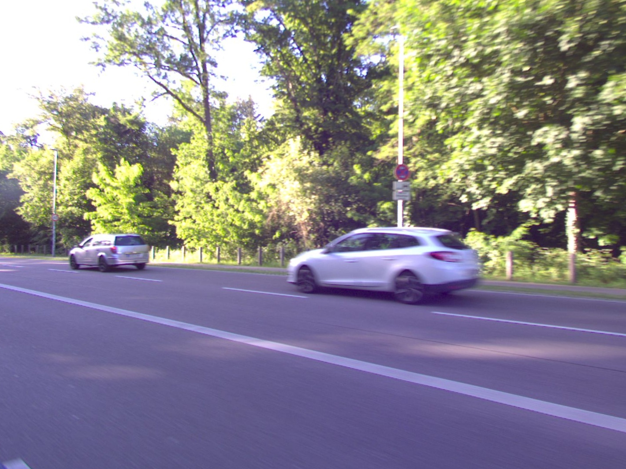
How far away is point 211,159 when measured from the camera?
96.0 feet

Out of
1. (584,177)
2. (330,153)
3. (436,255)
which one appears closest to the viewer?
(436,255)

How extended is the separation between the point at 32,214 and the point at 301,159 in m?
28.7

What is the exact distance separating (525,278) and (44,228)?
43456 mm

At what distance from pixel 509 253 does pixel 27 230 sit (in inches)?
1910

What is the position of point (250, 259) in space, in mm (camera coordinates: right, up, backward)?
(-3599, -1403, -25532)

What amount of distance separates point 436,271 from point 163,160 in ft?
119

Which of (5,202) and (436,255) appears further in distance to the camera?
(5,202)

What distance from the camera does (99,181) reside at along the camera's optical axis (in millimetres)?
31059

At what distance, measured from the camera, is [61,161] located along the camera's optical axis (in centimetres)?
4042

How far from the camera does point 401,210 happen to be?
64.7 ft

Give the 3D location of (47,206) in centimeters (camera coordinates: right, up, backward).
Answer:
(-2375, 243, -3978)

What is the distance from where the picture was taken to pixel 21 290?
12.2 m

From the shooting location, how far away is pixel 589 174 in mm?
11775

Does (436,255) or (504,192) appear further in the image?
(504,192)

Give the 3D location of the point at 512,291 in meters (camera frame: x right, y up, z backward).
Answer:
(3.37, -0.94, -7.35)

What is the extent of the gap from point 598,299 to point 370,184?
14.5m

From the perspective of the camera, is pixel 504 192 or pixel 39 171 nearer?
pixel 504 192

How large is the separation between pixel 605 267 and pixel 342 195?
37.6 feet

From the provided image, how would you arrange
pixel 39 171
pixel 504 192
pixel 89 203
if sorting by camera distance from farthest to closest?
pixel 39 171, pixel 89 203, pixel 504 192

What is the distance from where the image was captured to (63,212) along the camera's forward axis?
3660 cm

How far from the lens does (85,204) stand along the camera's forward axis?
35883 mm

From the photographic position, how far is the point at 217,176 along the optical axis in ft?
98.1
